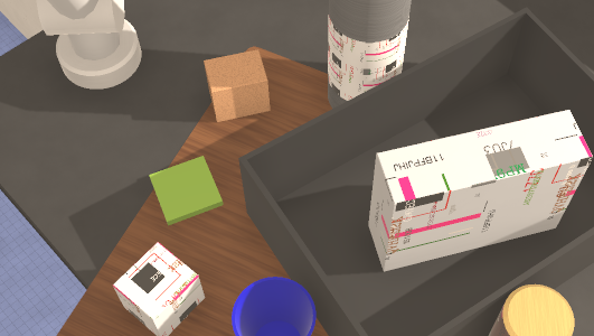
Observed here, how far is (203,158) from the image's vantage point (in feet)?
3.249

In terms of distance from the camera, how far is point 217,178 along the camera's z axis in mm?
987

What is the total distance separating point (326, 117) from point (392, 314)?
22.0 cm

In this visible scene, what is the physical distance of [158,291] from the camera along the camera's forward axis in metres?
0.853

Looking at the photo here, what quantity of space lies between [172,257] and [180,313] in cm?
6.0

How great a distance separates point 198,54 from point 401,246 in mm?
385

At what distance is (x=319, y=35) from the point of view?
1093 mm

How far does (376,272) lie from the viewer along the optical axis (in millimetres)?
919

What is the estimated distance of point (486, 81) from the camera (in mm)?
1033

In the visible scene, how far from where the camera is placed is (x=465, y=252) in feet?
3.046

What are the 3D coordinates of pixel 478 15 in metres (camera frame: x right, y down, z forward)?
(0.241, -0.203, 1.106)

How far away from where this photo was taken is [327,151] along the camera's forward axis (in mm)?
943

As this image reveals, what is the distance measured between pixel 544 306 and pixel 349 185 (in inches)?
11.24

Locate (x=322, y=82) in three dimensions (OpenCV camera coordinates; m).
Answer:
(0.032, -0.107, 1.054)
